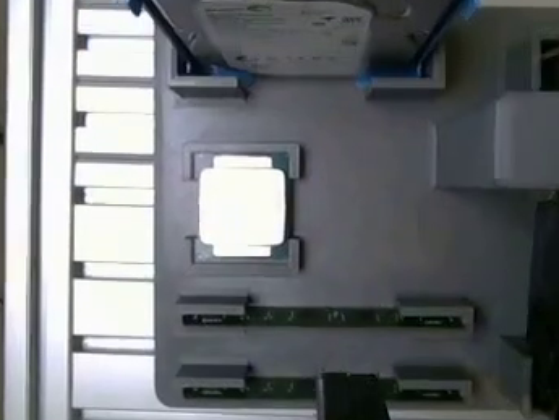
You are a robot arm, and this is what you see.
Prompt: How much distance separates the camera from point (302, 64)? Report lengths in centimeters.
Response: ~28.9 centimeters.

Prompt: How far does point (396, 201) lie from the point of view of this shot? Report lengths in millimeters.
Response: ~323 millimeters.

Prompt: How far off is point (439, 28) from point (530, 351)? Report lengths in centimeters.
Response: ~15.4 centimeters.

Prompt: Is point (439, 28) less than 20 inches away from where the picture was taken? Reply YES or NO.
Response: YES.

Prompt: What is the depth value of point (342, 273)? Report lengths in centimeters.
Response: ~32.6 centimeters.

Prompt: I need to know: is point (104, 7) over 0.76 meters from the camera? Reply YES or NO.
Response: NO.

